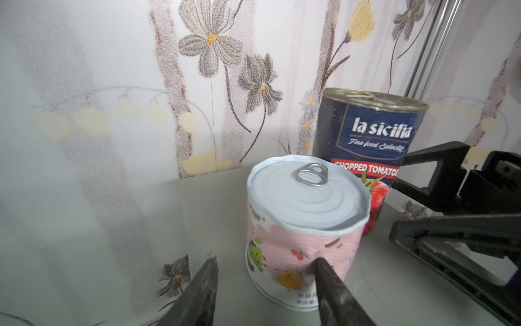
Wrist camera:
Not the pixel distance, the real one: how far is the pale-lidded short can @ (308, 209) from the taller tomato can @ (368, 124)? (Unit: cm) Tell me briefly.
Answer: Just about 7.0 cm.
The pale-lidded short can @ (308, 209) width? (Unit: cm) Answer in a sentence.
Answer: My estimate is 5.9 cm.
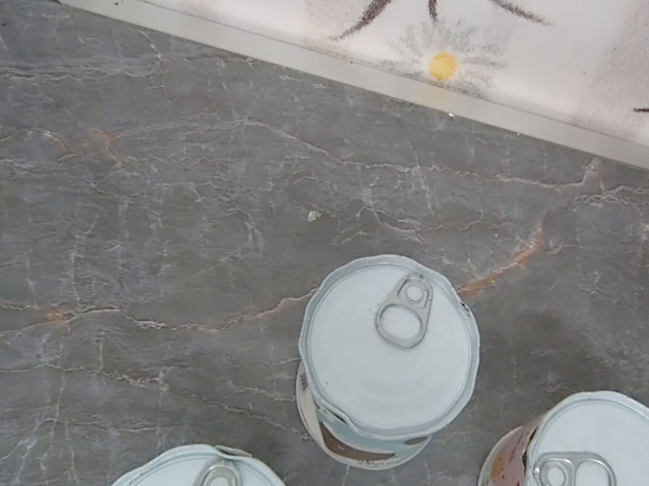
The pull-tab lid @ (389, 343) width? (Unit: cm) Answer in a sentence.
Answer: My estimate is 7.4 cm.
